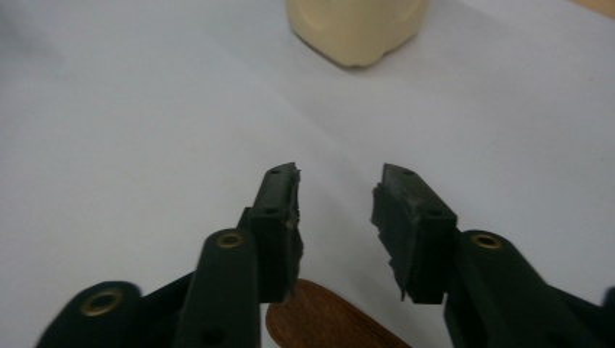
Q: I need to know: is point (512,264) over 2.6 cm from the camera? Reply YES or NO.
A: YES
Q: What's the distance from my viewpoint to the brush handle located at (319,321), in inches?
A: 5.0 in
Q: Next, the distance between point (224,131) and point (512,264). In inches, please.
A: 6.8 in
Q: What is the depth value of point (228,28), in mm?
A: 251 mm
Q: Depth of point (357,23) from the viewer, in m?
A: 0.185 m
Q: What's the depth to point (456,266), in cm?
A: 7.1 cm
